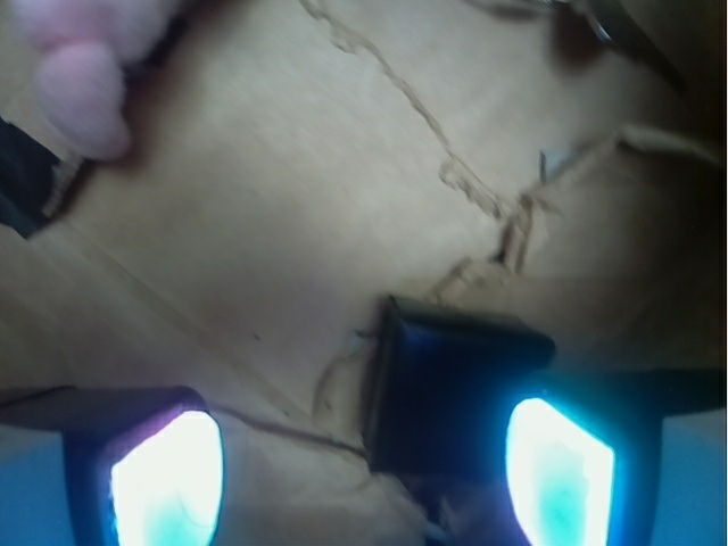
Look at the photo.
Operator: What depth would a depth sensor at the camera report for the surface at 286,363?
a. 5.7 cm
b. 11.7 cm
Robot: b. 11.7 cm
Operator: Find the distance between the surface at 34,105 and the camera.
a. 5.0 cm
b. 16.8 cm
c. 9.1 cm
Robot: c. 9.1 cm
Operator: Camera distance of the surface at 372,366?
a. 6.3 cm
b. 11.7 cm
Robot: b. 11.7 cm
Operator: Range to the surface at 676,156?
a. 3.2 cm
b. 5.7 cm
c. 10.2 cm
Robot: c. 10.2 cm
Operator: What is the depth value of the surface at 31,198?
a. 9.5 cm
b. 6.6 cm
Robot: a. 9.5 cm
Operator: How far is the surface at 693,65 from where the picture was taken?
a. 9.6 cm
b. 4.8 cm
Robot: a. 9.6 cm
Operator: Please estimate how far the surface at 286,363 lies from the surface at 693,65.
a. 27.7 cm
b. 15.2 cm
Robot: b. 15.2 cm
